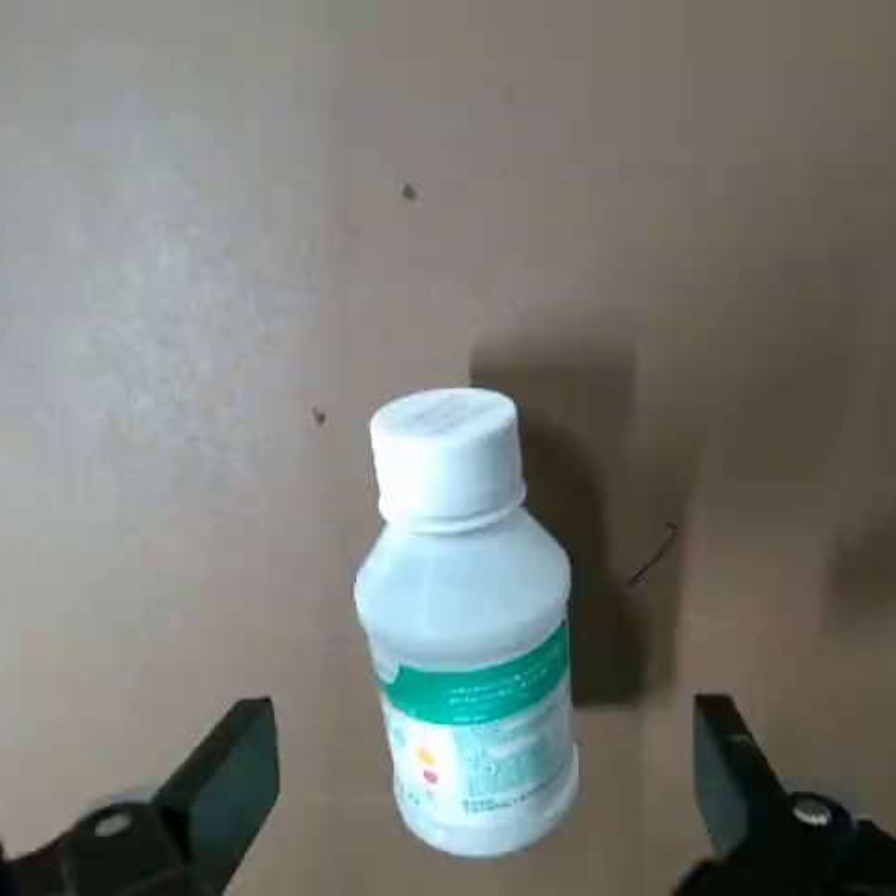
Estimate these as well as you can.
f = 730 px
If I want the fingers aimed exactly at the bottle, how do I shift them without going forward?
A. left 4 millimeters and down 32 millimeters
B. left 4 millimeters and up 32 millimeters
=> B. left 4 millimeters and up 32 millimeters
